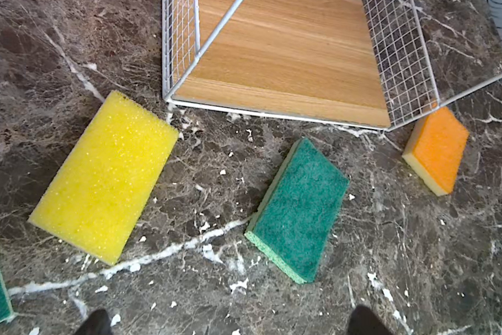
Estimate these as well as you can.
Query: Using depth, how far is the green sponge @ (290, 223) from the yellow sponge @ (89, 209)?
[A] 11.0 cm
[B] 4.0 cm
[C] 18.2 cm
[D] 6.6 cm
Result: [C] 18.2 cm
Query: What is the real-world size of the green sponge @ (290, 223) at its longest?
[A] 11.7 cm
[B] 3.9 cm
[C] 6.8 cm
Result: [A] 11.7 cm
Query: Am I right that the yellow sponge @ (89, 209) is wider than 10 cm?
[A] No
[B] Yes
Result: [A] No
Query: At what distance from the camera does the green sponge @ (290, 223) appear?
[A] 17.8 cm
[B] 35.1 cm
[C] 69.2 cm
[D] 9.0 cm
Result: [B] 35.1 cm
Query: What's the z-distance of the yellow sponge @ (89, 209) from the camera?
[A] 27.7 cm
[B] 5.9 cm
[C] 12.7 cm
[D] 2.7 cm
Result: [A] 27.7 cm
Query: What's the physical length of the yellow sponge @ (89, 209)?
[A] 21.1 cm
[B] 6.1 cm
[C] 3.3 cm
[D] 11.4 cm
Result: [D] 11.4 cm
